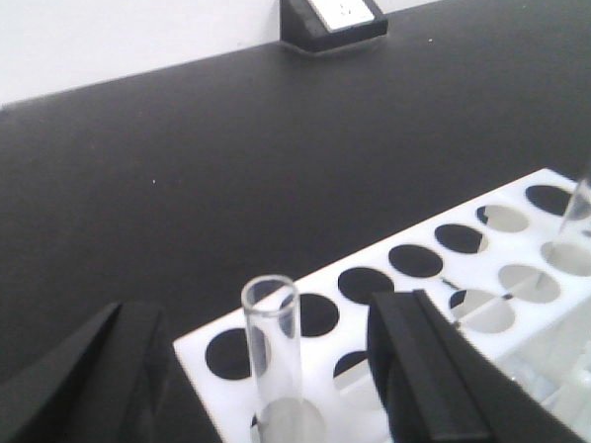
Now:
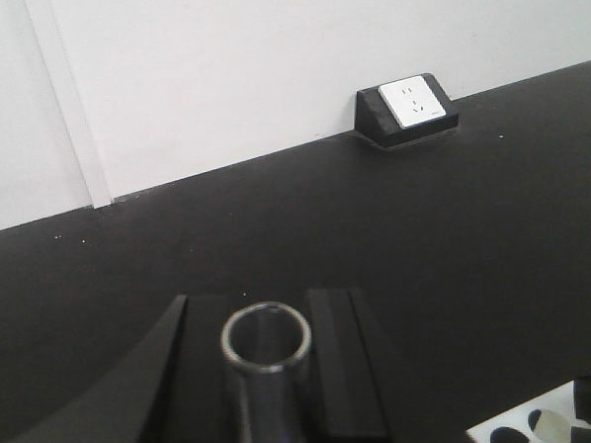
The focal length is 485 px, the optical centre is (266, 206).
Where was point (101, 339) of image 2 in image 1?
out of view
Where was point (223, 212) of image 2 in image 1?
[132, 112]
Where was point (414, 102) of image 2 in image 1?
[341, 5]
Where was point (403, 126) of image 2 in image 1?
[331, 29]
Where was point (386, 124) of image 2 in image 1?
[313, 27]
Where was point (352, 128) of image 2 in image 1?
[278, 37]
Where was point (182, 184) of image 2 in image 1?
[85, 90]
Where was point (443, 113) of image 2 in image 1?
[371, 17]
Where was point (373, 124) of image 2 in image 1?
[299, 28]
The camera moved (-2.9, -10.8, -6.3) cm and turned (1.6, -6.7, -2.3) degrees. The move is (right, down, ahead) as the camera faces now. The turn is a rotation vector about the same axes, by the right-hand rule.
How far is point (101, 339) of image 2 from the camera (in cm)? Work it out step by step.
In image 1: out of view, so can't triangulate
Depth by eye ≈ 49.1 cm
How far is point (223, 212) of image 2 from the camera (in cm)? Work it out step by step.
In image 1: (132, 112)
Lens distortion: small
With the camera's turn undone = (132, 112) rotated by (-1.6, 6.7, 2.3) degrees = (195, 124)
Disparity in y = 124 − 212 = -88 px
Pixels from centre = 124 − 206 = -82 px
Depth = (focal length × move down − pixels from centre × move ahead) ÷ disparity = (485 × (-10.8) − (-82) × (-6.3)) ÷ (-88) = (-5238 − 516.6) ÷ (-88) = -5754.6 ÷ (-88) = 65.4 cm
